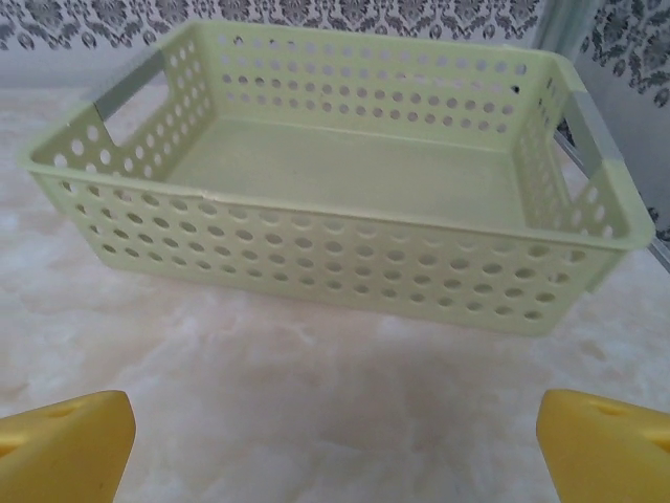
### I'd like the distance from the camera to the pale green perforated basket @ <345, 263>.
Approx. 8.1 in

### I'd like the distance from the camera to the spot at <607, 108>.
Approx. 15.5 in

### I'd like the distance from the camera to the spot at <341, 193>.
Approx. 12.2 in

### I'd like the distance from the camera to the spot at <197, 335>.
Approx. 8.9 in

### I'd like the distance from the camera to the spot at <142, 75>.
Approx. 10.7 in

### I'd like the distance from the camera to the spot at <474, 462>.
Approx. 7.2 in

